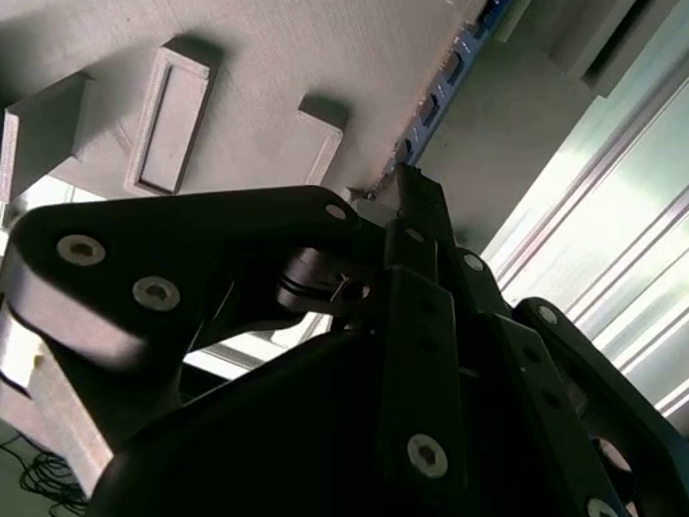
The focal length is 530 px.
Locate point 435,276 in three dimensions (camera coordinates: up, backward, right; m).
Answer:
(-0.004, -0.108, 0.019)

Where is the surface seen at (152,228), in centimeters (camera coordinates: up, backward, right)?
(0.5, -8.8, -3.2)

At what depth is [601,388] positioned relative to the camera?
10.0cm

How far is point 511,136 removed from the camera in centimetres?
18.5

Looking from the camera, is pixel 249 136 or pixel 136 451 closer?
pixel 136 451

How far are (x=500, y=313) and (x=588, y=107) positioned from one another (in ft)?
0.356

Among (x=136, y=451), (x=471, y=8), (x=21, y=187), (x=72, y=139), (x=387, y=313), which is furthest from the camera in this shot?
(x=72, y=139)

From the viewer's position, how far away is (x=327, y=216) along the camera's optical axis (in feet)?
0.368

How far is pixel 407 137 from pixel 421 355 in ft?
0.370

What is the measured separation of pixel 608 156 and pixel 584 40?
5.8 cm

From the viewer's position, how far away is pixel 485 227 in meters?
0.206

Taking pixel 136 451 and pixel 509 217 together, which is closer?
pixel 136 451

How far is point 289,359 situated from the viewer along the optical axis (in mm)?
81

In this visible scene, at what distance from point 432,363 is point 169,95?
13.8cm

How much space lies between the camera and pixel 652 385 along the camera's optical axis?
254 millimetres

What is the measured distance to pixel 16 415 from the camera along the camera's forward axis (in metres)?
0.084

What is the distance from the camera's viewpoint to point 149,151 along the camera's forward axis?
0.189 m

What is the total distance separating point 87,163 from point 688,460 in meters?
0.208

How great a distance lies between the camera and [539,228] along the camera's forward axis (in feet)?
0.693

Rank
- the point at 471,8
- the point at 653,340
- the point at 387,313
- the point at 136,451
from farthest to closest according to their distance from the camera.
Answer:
the point at 653,340 → the point at 471,8 → the point at 387,313 → the point at 136,451

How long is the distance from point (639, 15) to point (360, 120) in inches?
3.59

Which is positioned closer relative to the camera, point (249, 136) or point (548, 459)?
point (548, 459)

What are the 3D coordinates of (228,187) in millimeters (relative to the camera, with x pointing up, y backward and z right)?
(28, -204, -44)
